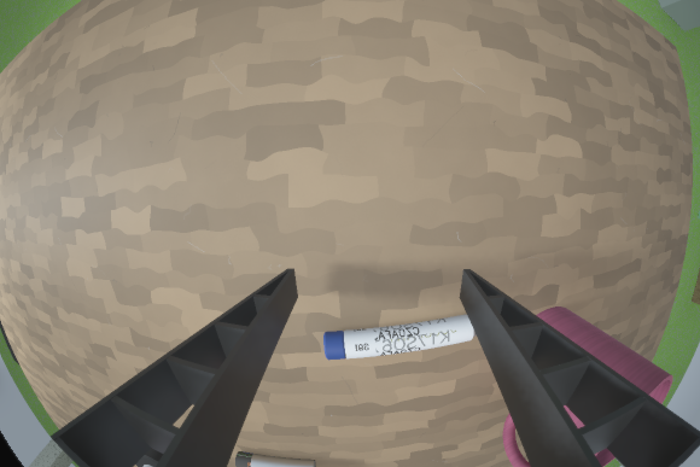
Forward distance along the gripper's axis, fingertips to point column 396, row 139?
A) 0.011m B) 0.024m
B
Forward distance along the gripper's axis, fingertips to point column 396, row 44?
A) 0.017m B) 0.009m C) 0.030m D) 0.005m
C
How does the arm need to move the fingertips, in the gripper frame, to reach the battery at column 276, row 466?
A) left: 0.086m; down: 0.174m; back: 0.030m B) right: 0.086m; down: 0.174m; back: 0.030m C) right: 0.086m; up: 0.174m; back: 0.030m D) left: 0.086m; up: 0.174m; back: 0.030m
A
